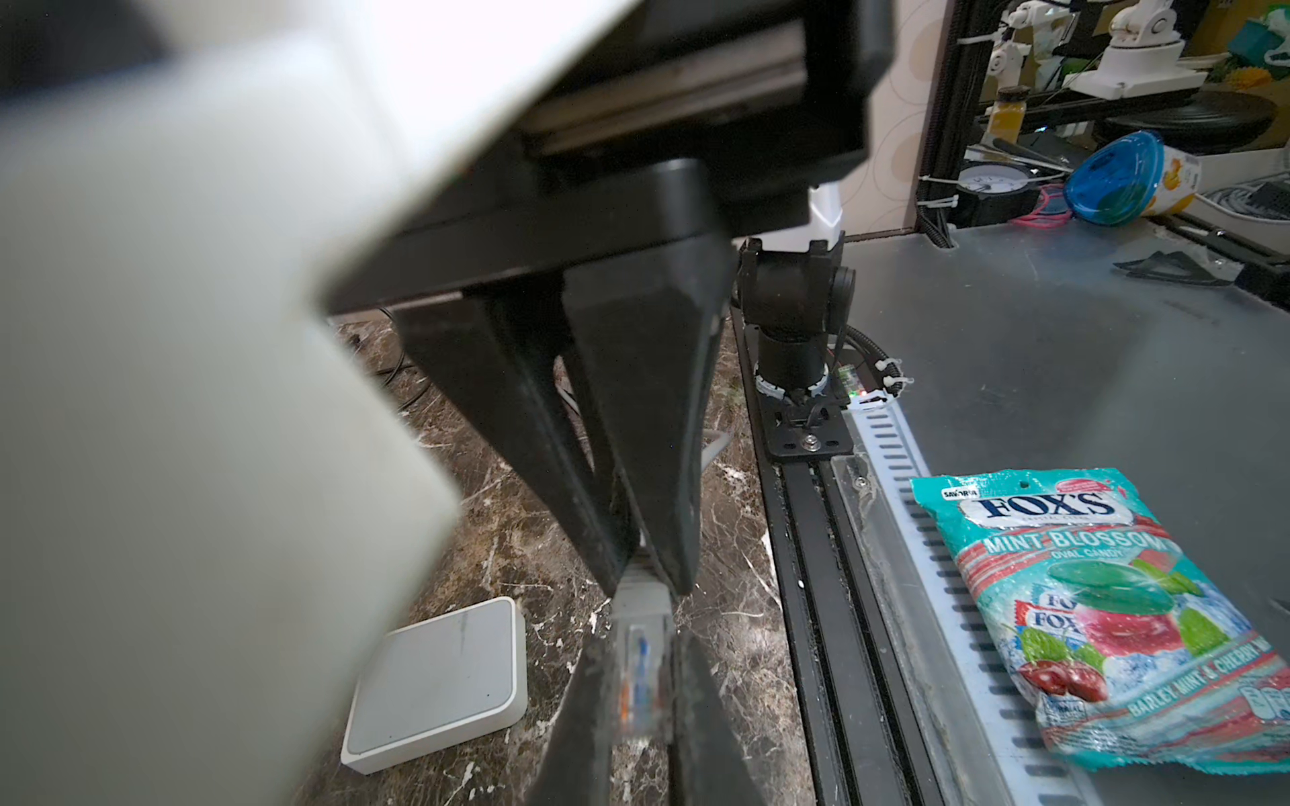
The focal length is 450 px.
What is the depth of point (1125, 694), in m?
0.214
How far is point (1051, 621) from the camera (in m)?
0.241
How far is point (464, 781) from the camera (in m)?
0.261
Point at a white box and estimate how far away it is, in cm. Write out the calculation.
Position in the image: (441, 690)
Opposite edges: (410, 625), (451, 745)
Apparent span = √((451 − 410)² + (745 − 625)²) = 127 px
Physical span ≈ 7.6 cm
Depth = focal length × physical span ÷ apparent span = 450 × 7.6 ÷ 127 = 26.9 cm
